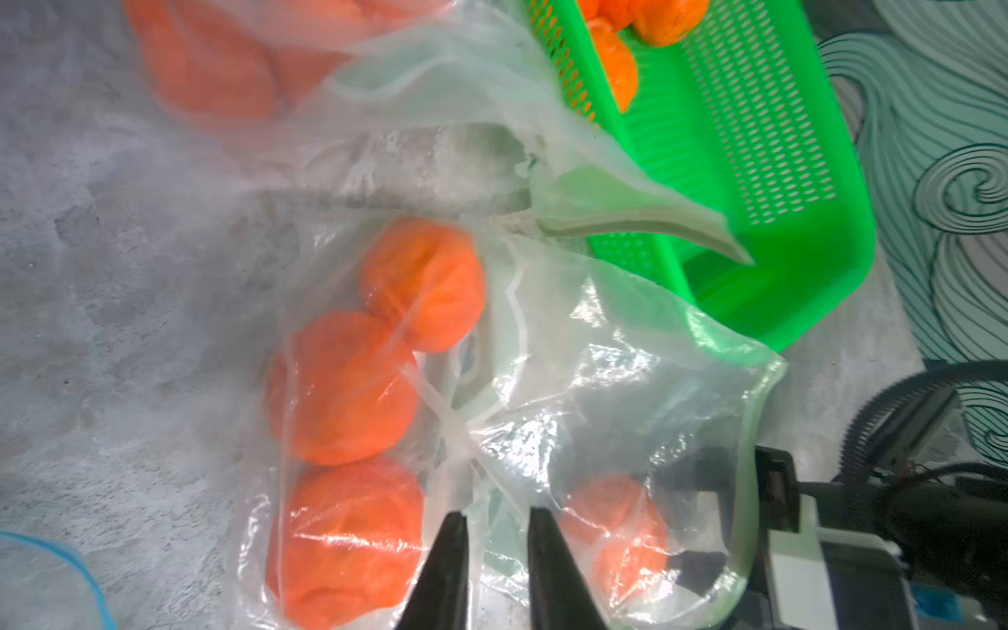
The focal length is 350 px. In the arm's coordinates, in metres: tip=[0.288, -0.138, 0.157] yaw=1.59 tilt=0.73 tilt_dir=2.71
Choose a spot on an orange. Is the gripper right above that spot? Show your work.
Orange: pixel (344, 541)
Going straight down, the gripper lands at: (416, 441)
Error right in the image ≈ -0.038 m
Error up in the image ≈ -0.025 m
Image right, in the arm's axes = (cos(yaw), sin(yaw)) = (cos(1.59), sin(1.59)) = (-0.019, 1.000)
Image up, in the arm's axes = (-sin(yaw), cos(yaw)) = (-1.000, -0.019)
Move = error right * image right + error up * image up = -0.038 * (-0.019, 1.000) + (-0.025) * (-1.000, -0.019) = (0.026, -0.038) m
Target = tip + move = (0.288, -0.138) + (0.026, -0.038) = (0.314, -0.176) m
Length of the move = sqrt(0.026^2 + (-0.038)^2) = 0.046 m
Lined up (within 0.02 m)? 0.046 >= 0.02, so no
